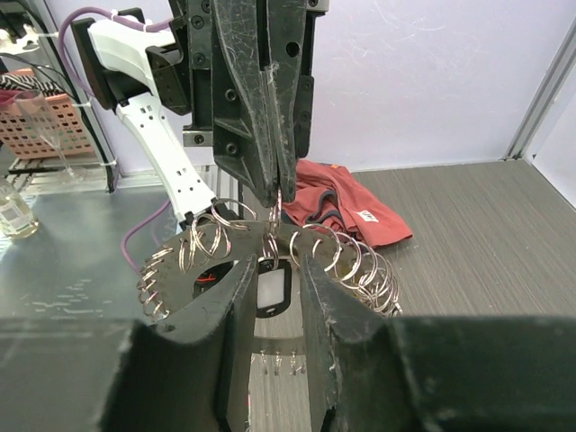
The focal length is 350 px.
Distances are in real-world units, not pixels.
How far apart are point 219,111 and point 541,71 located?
87.6cm

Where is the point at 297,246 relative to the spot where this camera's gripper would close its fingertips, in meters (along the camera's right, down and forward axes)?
(0.008, -0.006, 0.005)

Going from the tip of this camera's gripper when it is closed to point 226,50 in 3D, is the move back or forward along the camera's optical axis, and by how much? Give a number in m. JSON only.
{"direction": "forward", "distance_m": 0.019}

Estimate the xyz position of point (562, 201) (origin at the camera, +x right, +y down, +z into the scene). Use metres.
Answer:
(0.613, -0.041, 0.766)

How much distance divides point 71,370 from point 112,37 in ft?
1.567

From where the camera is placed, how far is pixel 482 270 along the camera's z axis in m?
0.641

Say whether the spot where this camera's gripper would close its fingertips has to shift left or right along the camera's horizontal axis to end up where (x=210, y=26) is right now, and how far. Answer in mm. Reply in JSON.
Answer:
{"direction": "left", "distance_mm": 36}

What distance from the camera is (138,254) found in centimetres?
68.4

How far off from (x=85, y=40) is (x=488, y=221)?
0.769 meters

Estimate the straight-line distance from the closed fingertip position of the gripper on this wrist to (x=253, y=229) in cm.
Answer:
1.8

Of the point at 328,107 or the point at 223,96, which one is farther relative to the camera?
the point at 328,107

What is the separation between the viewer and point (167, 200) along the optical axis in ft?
2.583

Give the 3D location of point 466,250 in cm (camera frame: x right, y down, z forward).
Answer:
(35.2, 5.9, 67.4)

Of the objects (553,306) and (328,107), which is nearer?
(553,306)

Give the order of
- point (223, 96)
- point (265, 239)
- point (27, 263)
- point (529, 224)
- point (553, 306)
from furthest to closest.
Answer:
1. point (529, 224)
2. point (27, 263)
3. point (553, 306)
4. point (223, 96)
5. point (265, 239)

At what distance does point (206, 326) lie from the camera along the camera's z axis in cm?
7.5

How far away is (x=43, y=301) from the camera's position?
0.611m

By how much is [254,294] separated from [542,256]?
734mm

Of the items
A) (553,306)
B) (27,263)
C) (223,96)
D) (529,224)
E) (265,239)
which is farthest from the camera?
(529,224)

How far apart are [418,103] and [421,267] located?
390 mm

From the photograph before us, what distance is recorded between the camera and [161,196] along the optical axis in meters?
0.803

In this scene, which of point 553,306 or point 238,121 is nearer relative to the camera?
point 238,121

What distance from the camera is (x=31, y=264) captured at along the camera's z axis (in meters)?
0.670

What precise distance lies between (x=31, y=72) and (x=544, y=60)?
1.089 m

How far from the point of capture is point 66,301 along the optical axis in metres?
0.612

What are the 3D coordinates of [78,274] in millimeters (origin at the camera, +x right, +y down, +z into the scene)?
(-379, 102, 651)

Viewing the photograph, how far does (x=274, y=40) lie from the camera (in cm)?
17.4
